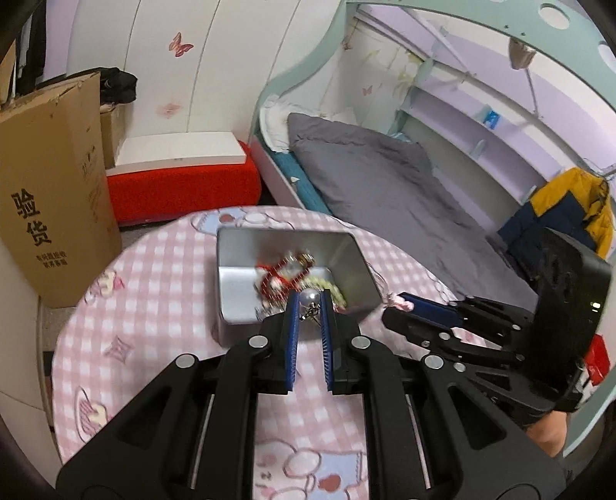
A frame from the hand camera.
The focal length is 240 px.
For the spot at pixel (x=275, y=367) and the spot at pixel (x=361, y=267), which is farther from the camera?
[A] the spot at pixel (x=361, y=267) [B] the spot at pixel (x=275, y=367)
A
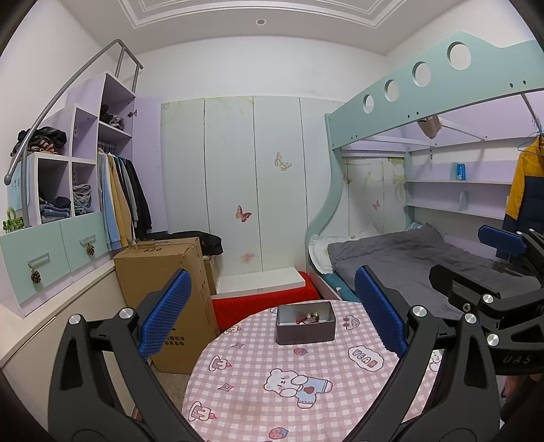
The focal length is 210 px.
For the spot at pixel (x=388, y=319) and the spot at pixel (x=357, y=40), which is farther from the camera?
[A] the spot at pixel (x=388, y=319) [B] the spot at pixel (x=357, y=40)
B
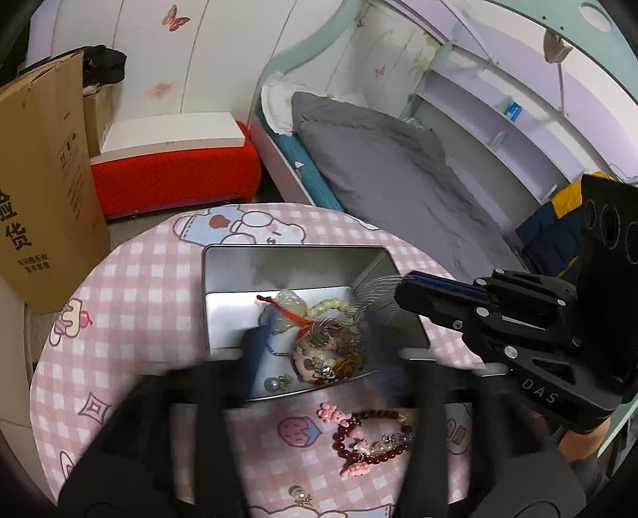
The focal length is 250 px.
For the spot at pixel (x=397, y=295) and the spot at pixel (x=225, y=284), which is farther from the camera?
[A] the spot at pixel (x=397, y=295) [B] the spot at pixel (x=225, y=284)
B
